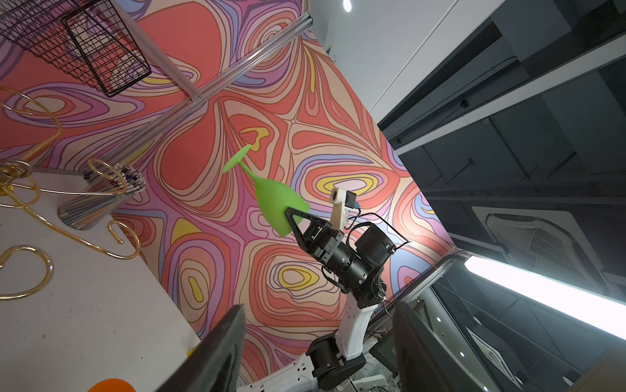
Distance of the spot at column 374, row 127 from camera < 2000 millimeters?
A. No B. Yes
B
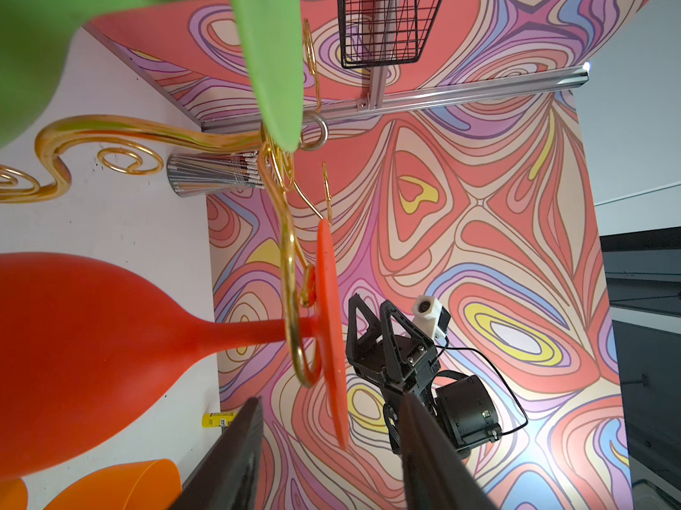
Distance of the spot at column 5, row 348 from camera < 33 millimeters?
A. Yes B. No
B
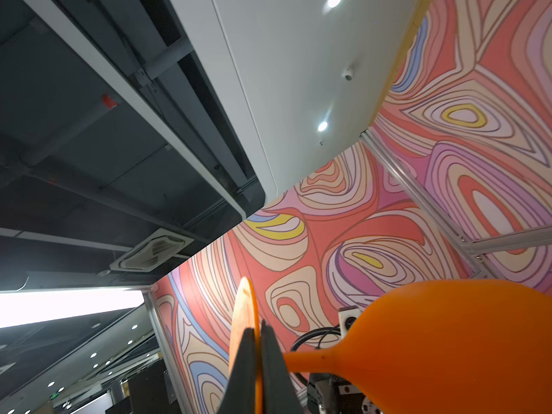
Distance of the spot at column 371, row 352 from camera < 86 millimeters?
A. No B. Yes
A
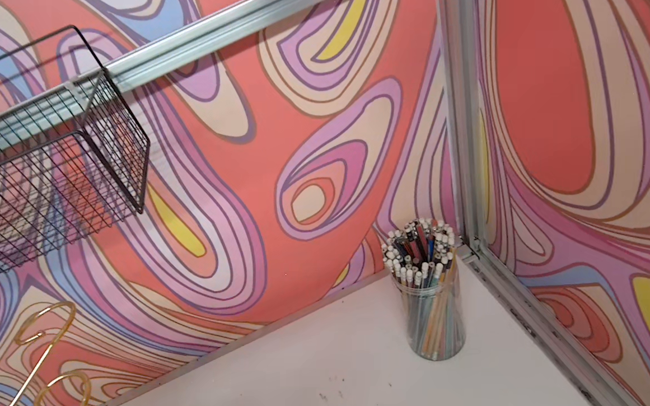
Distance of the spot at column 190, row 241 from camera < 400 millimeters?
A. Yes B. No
B
